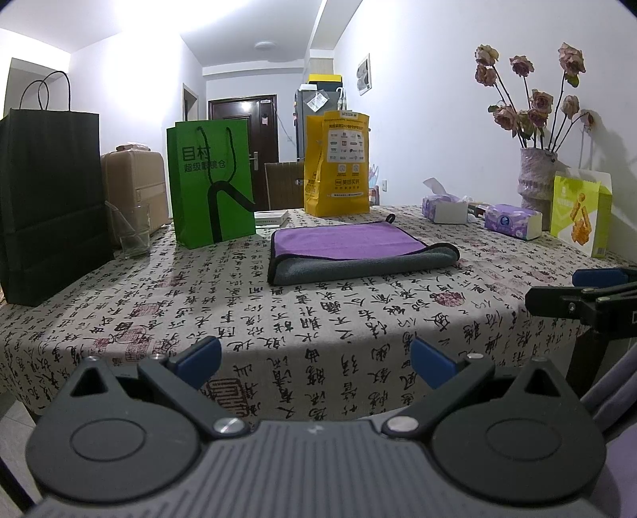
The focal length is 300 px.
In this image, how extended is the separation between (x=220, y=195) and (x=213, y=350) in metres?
0.551

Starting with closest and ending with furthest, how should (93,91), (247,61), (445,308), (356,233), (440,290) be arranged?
(445,308) < (440,290) < (356,233) < (93,91) < (247,61)

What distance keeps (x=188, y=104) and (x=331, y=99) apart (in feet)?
7.133

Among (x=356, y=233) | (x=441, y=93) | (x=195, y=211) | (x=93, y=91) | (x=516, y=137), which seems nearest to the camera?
(x=195, y=211)

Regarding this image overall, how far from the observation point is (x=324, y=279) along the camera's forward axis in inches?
16.06

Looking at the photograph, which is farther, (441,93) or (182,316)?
(441,93)

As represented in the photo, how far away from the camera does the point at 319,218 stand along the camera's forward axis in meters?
0.858

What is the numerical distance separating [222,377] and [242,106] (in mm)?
5256

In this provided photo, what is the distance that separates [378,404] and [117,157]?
708mm

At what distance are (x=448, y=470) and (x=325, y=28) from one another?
12.997ft

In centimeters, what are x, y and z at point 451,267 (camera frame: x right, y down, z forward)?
(21.5, 0.4, 44.2)

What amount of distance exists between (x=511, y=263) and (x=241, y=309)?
1.493 feet

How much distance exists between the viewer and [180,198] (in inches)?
22.30

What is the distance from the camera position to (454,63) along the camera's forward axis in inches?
43.23

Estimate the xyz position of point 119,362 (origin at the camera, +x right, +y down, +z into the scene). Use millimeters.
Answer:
(-202, 99, 244)

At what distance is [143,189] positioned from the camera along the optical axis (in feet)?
2.105

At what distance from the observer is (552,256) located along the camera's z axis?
477mm

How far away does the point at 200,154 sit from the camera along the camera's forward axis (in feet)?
1.840

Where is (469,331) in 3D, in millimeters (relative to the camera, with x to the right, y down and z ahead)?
(169, 73, 291)

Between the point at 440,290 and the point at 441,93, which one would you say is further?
the point at 441,93

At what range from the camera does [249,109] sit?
454.2 cm

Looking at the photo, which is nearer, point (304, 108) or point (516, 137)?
point (516, 137)

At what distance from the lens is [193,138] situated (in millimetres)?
543
